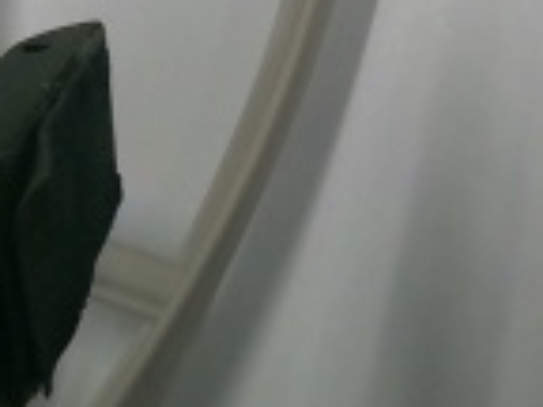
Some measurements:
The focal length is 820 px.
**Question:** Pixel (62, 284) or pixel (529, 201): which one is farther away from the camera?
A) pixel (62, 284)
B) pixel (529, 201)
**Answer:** B) pixel (529, 201)

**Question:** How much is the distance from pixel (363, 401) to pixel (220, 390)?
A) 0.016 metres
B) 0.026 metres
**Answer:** B) 0.026 metres

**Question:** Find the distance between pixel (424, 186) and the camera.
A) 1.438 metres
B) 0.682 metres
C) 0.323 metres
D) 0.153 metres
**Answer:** D) 0.153 metres

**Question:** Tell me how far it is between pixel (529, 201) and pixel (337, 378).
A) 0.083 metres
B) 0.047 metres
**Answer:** B) 0.047 metres

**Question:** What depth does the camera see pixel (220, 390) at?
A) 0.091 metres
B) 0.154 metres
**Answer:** B) 0.154 metres

